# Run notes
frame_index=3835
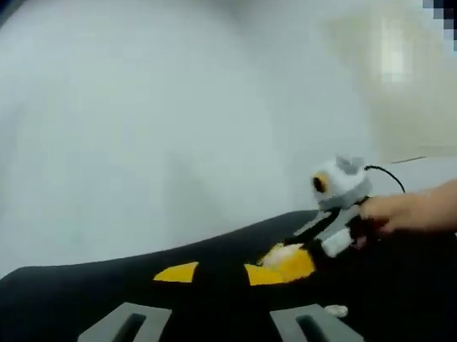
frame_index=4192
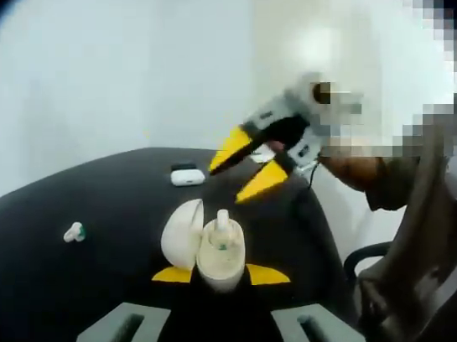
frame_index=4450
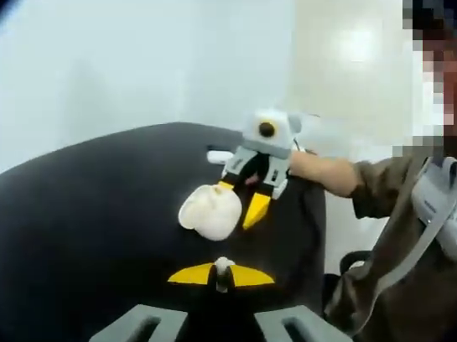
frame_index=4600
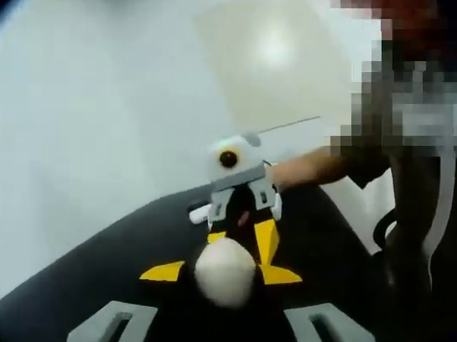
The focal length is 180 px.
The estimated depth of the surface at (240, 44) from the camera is 69.3 centimetres.
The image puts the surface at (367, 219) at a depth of 68.9 centimetres.
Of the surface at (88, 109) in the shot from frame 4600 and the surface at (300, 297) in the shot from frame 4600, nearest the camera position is the surface at (300, 297) in the shot from frame 4600.
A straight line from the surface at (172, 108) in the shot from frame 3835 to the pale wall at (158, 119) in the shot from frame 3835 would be 7.5 centimetres long.
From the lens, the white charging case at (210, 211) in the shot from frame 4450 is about 16.5 centimetres away.
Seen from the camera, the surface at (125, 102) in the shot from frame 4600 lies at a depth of 81.8 centimetres.
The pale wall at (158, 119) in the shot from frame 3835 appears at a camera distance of 57.1 centimetres.
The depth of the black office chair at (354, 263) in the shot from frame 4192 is 36.2 centimetres.
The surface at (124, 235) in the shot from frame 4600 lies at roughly 38.6 centimetres from the camera.
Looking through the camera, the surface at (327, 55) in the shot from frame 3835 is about 65.9 centimetres away.
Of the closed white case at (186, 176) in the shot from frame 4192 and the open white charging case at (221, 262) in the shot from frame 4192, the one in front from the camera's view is the open white charging case.
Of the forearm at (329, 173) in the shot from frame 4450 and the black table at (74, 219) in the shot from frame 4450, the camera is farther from the forearm.
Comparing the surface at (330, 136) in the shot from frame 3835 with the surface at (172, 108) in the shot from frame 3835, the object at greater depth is the surface at (330, 136) in the shot from frame 3835.
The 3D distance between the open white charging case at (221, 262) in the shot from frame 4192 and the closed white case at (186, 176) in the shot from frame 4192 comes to 23.2 centimetres.
